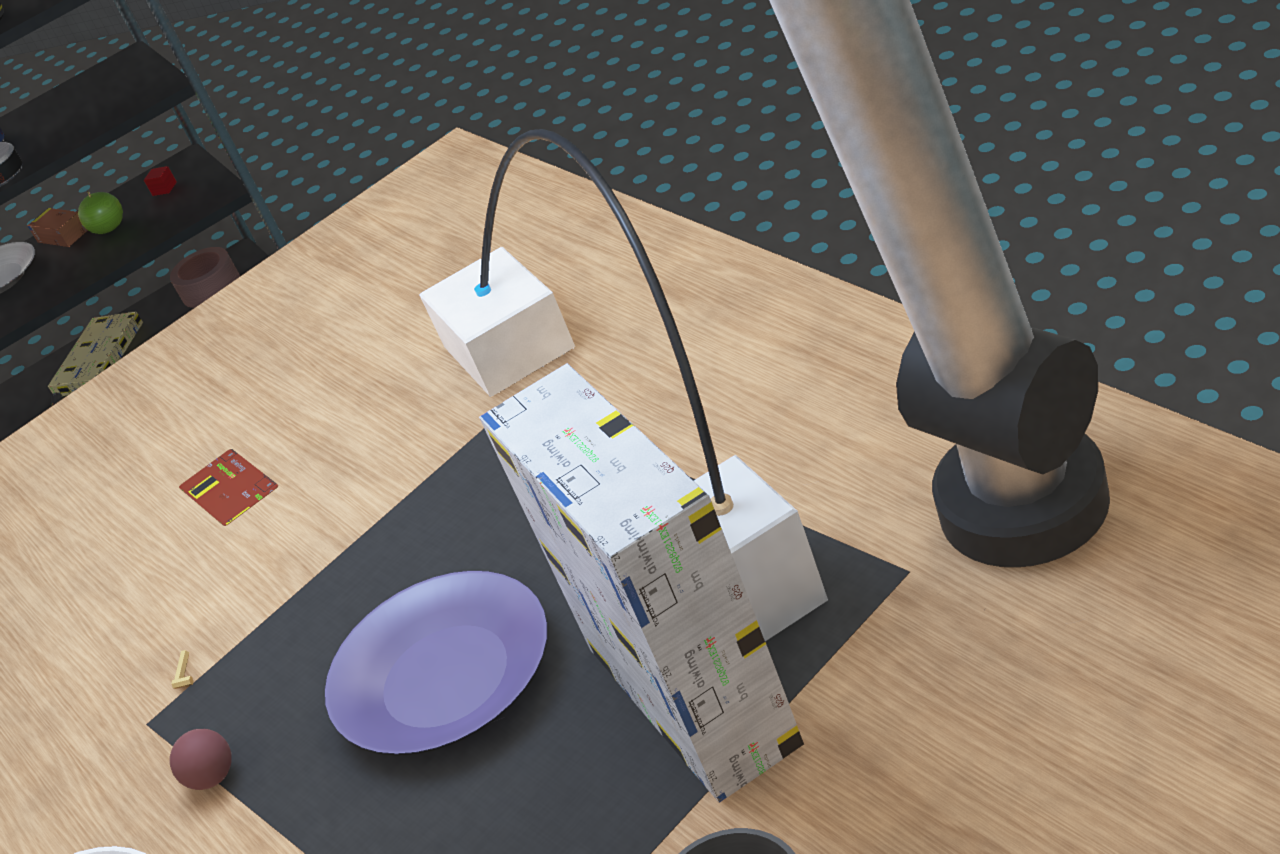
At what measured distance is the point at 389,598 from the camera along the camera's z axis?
3.943ft

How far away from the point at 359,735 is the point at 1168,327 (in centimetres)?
135.9

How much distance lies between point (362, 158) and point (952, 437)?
88.79 inches

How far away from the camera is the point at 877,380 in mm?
1255

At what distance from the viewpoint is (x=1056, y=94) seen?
8.540 ft

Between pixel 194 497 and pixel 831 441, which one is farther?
pixel 194 497

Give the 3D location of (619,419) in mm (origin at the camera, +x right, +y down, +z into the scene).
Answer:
(-11, -4, 965)

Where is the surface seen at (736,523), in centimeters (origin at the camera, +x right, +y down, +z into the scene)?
(5.9, 5.9, 105.8)

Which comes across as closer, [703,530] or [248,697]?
[703,530]

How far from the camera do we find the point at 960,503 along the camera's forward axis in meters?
1.08

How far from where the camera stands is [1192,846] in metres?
0.90

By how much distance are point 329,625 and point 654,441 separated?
271 mm

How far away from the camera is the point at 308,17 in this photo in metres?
3.70

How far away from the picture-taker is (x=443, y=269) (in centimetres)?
155.4

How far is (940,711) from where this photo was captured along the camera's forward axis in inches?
39.86

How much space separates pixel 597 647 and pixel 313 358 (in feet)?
1.72

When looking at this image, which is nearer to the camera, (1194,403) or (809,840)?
(809,840)

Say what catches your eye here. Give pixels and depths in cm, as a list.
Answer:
- box (646, 577): 90.0 cm
- hex key (181, 672): 123.6 cm
